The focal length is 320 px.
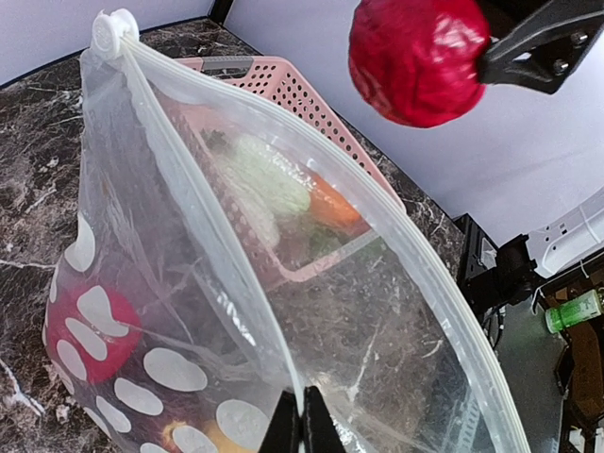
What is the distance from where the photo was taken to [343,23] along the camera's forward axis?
1.753 ft

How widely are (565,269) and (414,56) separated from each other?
2.578 ft

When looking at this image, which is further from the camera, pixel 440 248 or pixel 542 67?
pixel 440 248

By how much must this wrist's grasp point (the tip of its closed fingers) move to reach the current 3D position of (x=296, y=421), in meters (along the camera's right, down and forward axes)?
(-0.002, -0.004, -0.019)

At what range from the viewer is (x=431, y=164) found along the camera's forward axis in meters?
0.626

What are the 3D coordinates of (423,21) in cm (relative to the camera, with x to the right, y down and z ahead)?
(4.7, -7.6, 9.6)

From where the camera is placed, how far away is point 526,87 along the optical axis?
115 mm

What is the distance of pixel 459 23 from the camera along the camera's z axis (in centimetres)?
9.2

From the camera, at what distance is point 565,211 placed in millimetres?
516

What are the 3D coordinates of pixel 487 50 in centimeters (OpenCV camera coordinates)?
(7.4, -6.8, 9.6)

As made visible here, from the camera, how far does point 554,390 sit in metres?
0.521

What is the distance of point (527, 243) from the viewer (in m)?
0.387

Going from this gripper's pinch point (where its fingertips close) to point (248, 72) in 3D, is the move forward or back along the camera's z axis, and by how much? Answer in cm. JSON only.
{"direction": "forward", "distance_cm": 32.5}

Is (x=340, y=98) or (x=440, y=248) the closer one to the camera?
(x=440, y=248)

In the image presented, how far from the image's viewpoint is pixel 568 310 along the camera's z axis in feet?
1.860

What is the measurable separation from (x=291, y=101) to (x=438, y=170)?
1.154 ft

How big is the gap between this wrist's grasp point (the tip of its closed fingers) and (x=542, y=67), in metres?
0.184

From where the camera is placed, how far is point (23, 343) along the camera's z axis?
197mm

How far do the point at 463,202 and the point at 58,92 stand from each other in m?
0.759

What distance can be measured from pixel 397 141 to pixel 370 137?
6.0cm

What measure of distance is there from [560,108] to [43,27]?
852 millimetres

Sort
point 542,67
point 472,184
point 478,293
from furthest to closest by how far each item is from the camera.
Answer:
point 472,184
point 478,293
point 542,67

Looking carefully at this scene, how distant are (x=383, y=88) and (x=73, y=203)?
0.311 meters

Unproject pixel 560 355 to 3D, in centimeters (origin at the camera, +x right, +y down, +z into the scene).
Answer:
(69.5, 33.2, 60.0)

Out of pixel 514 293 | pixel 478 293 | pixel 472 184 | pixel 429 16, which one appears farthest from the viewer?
pixel 472 184

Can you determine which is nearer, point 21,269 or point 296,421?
point 296,421

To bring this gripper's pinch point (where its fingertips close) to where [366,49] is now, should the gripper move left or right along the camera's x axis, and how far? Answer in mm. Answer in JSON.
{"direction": "right", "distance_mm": 26}
